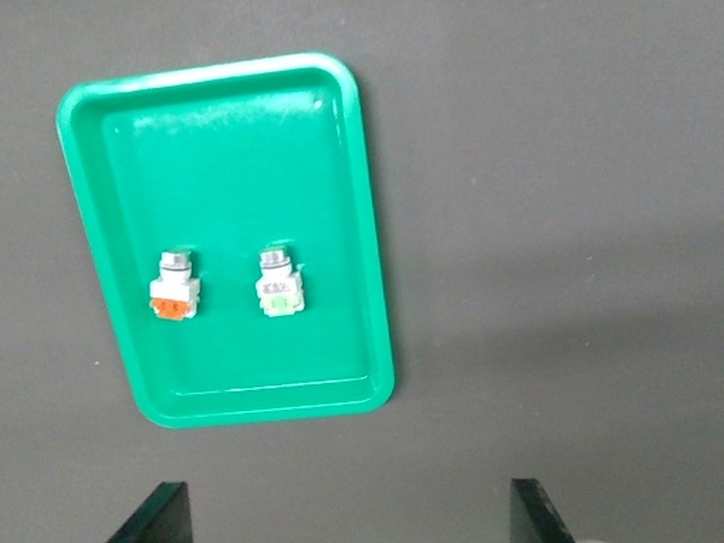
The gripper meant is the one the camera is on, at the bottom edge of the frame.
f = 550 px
<question>How far is the green tray at column 229, row 162 laterally from where the fingertips are, in inches?</question>
<answer>left by 5.3 inches</answer>
<question>What is the two-direction offset between the gripper axis and the pale green capped button at column 280, row 288, in inches?</question>
<answer>left by 3.5 inches; up by 2.0 inches</answer>
<question>Looking through the gripper camera, what's the vertical distance between the gripper's aim line and the green tray at column 229, row 162, in inches?</question>
<answer>up by 6.6 inches</answer>
<question>Is the pale green capped button at column 280, row 288 beyond where the jaws end up after a 20 inches advance along their pointing direction?</question>
<answer>no</answer>
<question>Please tell me the depth of the green tray at column 229, row 162 as seen from the camera. Measure in inches.</question>
<answer>approx. 19.8 inches</answer>
